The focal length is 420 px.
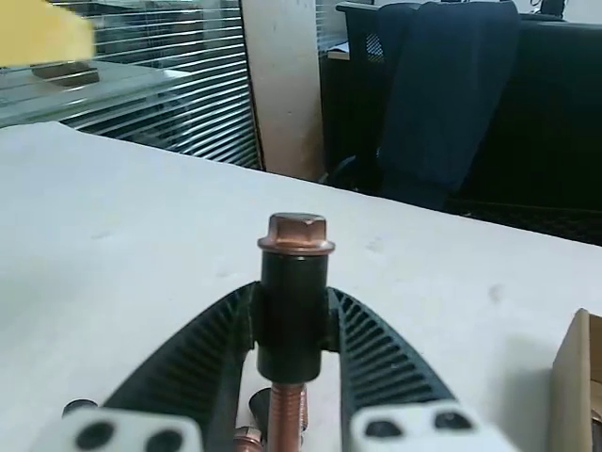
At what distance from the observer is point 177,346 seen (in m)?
0.099

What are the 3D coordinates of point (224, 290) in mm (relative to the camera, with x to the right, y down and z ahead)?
(-66, 50, 333)

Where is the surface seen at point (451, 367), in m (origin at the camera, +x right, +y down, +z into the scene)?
(0.093, 0.092, 0.276)

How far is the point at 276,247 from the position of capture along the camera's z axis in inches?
4.66

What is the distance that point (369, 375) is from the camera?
0.092m

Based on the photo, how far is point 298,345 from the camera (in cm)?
12.1

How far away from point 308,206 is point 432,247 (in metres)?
0.133

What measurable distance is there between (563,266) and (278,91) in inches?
53.95

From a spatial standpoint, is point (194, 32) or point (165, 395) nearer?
point (165, 395)

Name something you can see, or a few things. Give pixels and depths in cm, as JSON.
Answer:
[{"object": "black sleeve", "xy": [293, 311], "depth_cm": 11.9}, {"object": "copper bolt", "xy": [296, 234], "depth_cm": 11.8}]

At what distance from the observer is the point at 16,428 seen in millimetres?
229

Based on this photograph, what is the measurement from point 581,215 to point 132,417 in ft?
2.332

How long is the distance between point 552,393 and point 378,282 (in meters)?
0.138

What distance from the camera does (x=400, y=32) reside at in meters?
0.532

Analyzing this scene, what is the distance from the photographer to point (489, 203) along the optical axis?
0.642 m

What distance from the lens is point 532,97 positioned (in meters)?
0.539

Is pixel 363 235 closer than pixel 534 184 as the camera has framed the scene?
Yes

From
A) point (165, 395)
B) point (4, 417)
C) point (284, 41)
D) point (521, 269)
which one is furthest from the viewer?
point (284, 41)
